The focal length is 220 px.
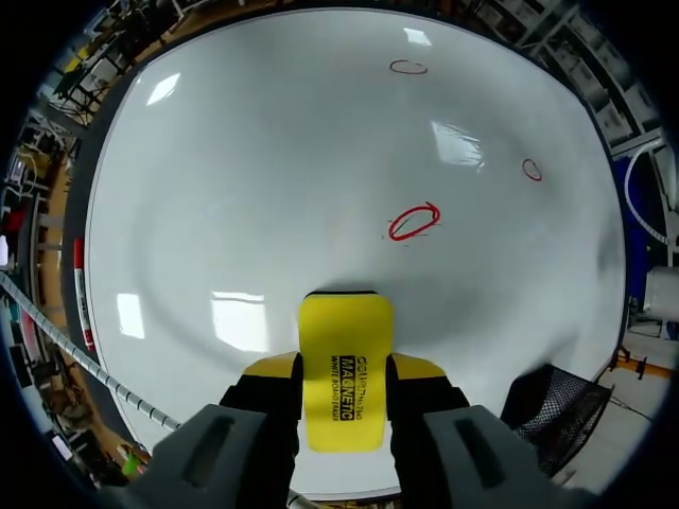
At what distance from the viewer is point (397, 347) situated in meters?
0.138

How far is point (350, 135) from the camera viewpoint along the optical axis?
0.141m

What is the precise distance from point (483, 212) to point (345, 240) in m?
0.107

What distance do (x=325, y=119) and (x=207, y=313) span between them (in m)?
0.163

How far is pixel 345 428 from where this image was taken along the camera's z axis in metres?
0.096

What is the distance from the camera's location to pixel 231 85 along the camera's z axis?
139mm

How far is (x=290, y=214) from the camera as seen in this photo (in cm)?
13.7

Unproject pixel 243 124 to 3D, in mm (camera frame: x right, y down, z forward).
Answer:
(-79, -105, 138)

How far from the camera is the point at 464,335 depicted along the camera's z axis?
14.0 cm

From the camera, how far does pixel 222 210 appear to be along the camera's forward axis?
0.135 m

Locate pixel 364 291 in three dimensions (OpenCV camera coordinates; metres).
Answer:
(0.012, 0.019, 0.136)

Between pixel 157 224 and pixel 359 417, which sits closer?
pixel 359 417

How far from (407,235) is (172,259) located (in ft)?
0.561

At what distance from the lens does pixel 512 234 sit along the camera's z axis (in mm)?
145

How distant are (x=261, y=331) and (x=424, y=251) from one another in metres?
0.119

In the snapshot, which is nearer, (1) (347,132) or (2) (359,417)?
(2) (359,417)

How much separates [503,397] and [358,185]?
0.227 m

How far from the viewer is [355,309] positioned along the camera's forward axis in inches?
4.05

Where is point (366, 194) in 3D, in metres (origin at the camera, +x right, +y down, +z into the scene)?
(0.014, -0.042, 0.140)

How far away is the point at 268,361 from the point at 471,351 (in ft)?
0.466
